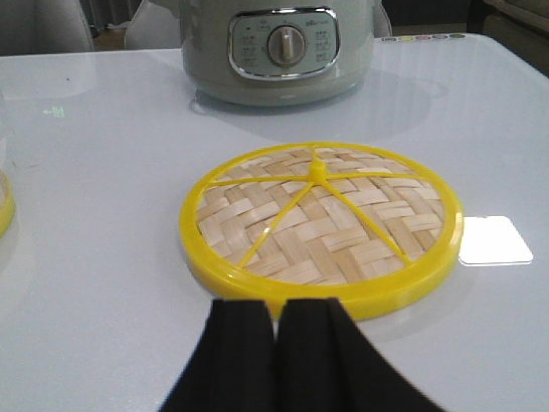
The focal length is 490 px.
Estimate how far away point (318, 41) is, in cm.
53.7
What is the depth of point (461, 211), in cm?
38.1
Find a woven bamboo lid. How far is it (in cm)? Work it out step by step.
Pixel: (357, 224)
Edge pixels: (180, 224), (460, 234)
Apparent size = sqrt((460 - 180)**2 + (234 - 224)**2) = 280 px
Physical size ~ 20.7 cm
Depth = focal length * physical size / apparent size = 490 * 20.7 / 280 = 36.2 cm
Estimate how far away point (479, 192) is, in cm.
43.9
